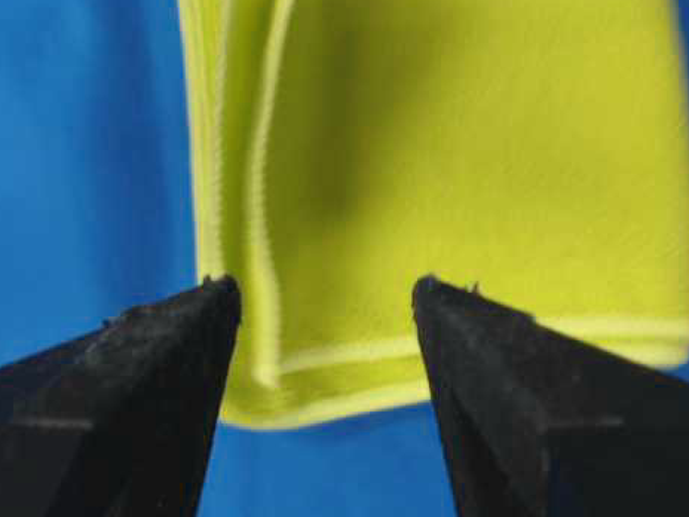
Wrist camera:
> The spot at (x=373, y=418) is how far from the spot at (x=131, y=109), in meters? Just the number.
0.120
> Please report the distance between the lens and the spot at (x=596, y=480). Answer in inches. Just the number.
3.0
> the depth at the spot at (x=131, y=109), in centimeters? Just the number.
29.7
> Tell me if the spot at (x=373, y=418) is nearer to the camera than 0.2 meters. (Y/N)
N
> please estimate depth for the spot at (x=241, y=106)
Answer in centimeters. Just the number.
27.4
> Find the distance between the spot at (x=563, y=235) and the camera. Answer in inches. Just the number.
10.6
